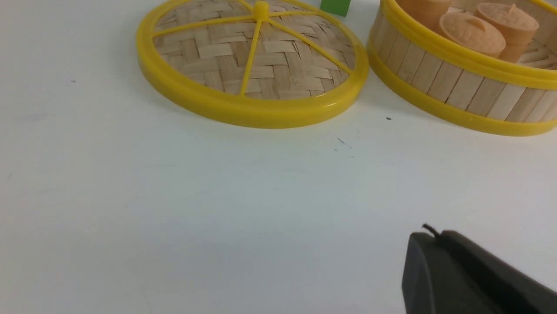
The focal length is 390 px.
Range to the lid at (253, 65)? approx. 32.7 centimetres
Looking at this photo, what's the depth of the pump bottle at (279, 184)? I can't find the pump bottle in this picture.
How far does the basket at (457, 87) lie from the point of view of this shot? approx. 34.7 centimetres
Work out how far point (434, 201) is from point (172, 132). approx. 20.1 centimetres
